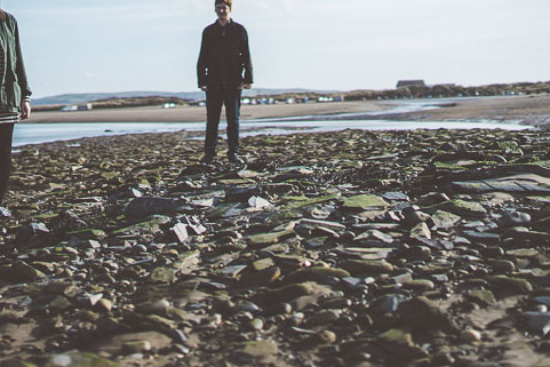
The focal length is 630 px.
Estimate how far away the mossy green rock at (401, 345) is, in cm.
349.2
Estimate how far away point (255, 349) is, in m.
3.604
